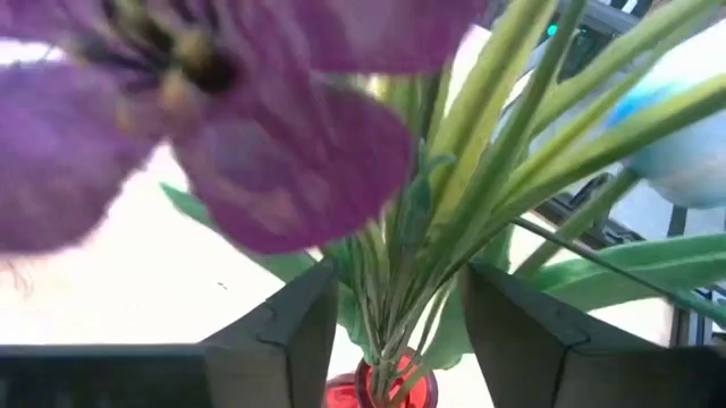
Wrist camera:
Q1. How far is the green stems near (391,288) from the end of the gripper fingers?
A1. 0.7 centimetres

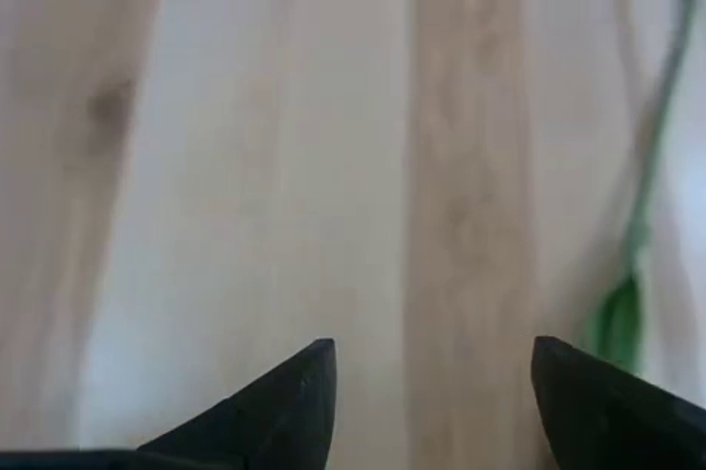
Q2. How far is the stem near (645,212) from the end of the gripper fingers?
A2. 11.9 centimetres

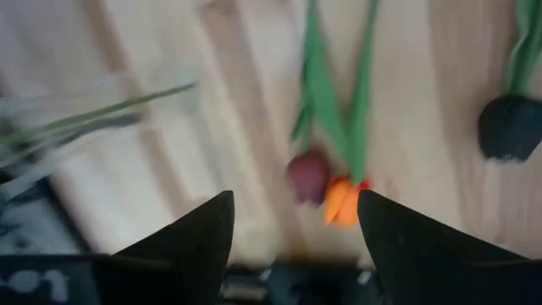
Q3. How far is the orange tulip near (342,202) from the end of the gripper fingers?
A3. 13.7 centimetres

